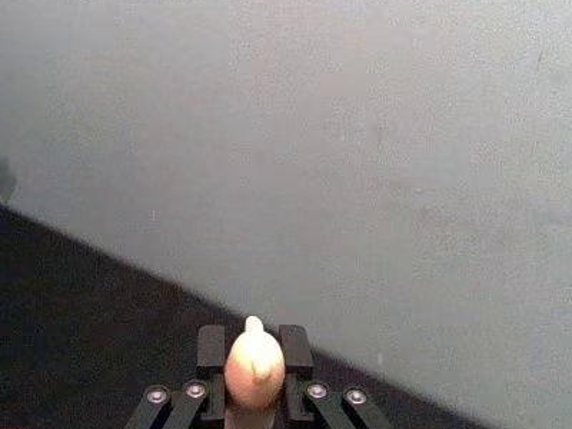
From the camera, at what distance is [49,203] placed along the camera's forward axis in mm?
766

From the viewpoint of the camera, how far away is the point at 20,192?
801 millimetres

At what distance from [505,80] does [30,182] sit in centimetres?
64.6

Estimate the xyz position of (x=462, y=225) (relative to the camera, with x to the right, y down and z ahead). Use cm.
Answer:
(13.2, 0.7, 44.2)

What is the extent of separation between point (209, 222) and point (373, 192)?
196mm

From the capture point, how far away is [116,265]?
67.9 cm

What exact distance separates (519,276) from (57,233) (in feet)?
1.914

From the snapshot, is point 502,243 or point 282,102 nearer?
point 502,243

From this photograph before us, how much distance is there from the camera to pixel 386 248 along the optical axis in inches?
19.08

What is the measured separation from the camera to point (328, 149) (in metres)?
0.485

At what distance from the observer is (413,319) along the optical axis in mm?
493

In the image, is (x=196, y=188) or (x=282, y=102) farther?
(x=196, y=188)

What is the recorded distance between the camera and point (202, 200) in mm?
591

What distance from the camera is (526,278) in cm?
42.8

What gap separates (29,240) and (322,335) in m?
0.424

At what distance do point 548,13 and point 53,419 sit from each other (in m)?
0.462

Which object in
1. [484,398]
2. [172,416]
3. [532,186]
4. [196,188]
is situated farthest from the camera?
[196,188]

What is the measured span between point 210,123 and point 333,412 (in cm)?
44.6

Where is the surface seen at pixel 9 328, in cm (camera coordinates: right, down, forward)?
(-27.7, 11.5, 54.8)

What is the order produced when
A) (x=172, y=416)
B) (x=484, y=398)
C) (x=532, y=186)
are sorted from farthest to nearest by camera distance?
1. (x=484, y=398)
2. (x=532, y=186)
3. (x=172, y=416)

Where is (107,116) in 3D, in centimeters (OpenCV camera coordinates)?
(-20.8, -11.4, 63.7)

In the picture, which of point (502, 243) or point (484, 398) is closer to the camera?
point (502, 243)

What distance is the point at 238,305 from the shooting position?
0.608 m
